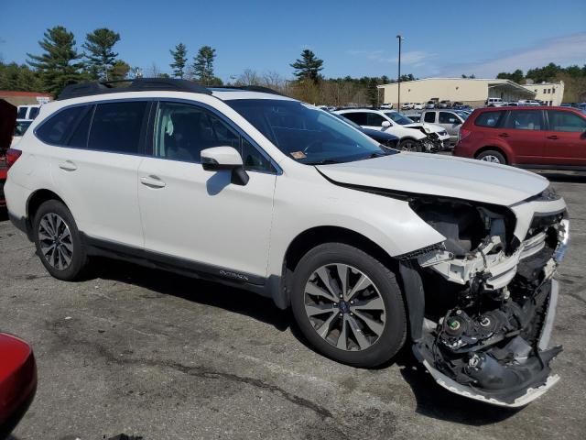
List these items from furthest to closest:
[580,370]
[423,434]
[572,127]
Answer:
[572,127], [580,370], [423,434]

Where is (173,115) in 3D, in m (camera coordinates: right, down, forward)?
(-0.98, -0.85, 4.18)

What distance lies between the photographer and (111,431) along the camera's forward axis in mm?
2760

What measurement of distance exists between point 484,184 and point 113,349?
2.80 m

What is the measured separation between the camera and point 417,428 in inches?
110

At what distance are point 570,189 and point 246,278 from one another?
9708 millimetres

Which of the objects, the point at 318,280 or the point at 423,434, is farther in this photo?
the point at 318,280

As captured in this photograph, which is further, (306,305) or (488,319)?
(306,305)

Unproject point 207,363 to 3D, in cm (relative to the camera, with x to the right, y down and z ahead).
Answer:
(-59, 98, 349)

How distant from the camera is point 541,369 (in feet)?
9.09

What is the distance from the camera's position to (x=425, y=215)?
124 inches

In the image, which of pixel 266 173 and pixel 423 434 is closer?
pixel 423 434

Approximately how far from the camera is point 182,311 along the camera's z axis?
441 centimetres

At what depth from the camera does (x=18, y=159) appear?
5.16m

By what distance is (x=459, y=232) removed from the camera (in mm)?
3156

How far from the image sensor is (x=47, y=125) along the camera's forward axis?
5.08m

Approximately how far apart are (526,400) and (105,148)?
3.78m

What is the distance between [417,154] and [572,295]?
1965 mm

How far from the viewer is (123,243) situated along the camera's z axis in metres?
4.44

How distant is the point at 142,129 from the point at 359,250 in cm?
225

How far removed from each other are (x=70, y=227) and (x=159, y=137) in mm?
1398

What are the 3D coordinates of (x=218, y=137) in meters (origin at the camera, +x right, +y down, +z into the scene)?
(-0.58, -0.64, 3.93)

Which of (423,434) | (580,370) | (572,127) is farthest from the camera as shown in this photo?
(572,127)
